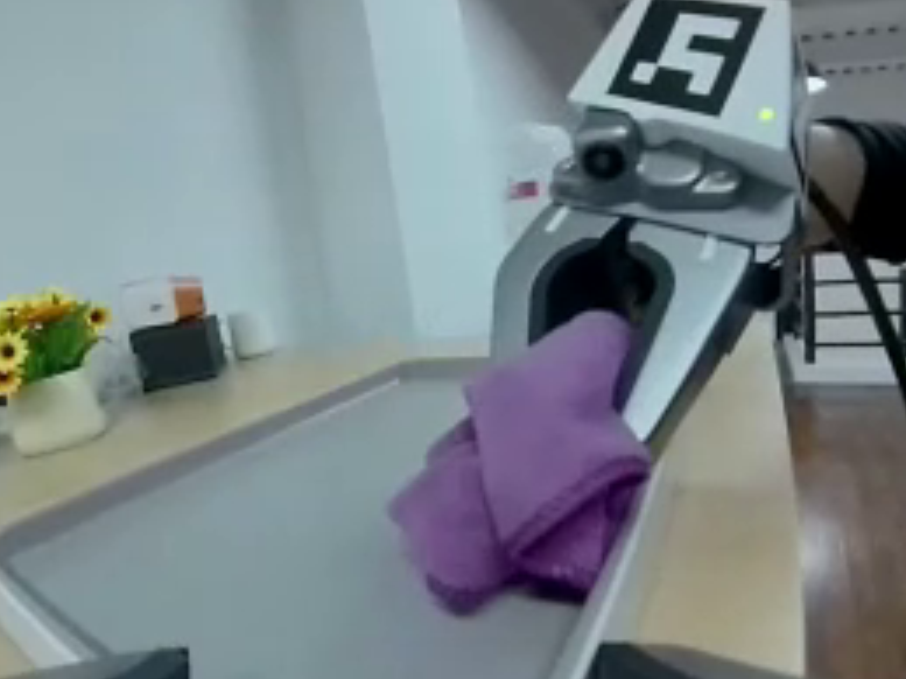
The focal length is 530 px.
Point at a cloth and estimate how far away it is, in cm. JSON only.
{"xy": [526, 498], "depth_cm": 13.2}
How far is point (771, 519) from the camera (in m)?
0.18
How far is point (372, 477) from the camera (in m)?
0.27
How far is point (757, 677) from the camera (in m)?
0.06
